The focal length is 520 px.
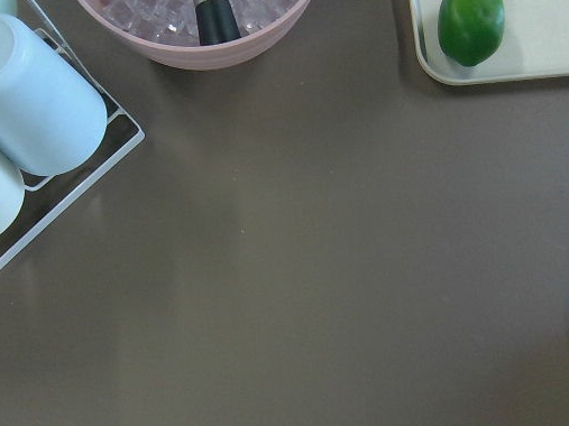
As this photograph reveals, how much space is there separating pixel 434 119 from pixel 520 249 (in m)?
0.13

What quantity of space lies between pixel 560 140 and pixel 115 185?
14.68 inches

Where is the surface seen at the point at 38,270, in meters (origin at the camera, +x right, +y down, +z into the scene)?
(-0.200, 0.047, 0.413)

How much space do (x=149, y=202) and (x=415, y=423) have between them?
10.81 inches

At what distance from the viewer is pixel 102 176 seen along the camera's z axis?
43.0 cm

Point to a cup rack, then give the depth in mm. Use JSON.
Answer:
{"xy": [66, 201], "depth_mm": 422}

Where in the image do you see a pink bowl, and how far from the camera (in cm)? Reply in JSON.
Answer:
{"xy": [190, 28], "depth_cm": 40.9}

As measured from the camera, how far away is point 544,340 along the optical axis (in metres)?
0.42

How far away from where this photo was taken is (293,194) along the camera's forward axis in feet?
1.42

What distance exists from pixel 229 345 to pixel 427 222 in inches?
7.42

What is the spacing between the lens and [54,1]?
459mm

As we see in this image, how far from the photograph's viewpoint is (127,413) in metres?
0.40

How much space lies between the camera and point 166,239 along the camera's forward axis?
422 millimetres

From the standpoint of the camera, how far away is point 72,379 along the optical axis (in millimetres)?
398

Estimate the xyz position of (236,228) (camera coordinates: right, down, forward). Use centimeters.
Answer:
(-4.0, 1.2, 42.6)

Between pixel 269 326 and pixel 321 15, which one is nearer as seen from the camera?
pixel 269 326

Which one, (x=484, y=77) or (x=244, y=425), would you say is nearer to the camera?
(x=244, y=425)

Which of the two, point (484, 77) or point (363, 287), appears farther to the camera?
point (484, 77)

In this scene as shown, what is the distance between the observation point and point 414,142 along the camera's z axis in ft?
1.46
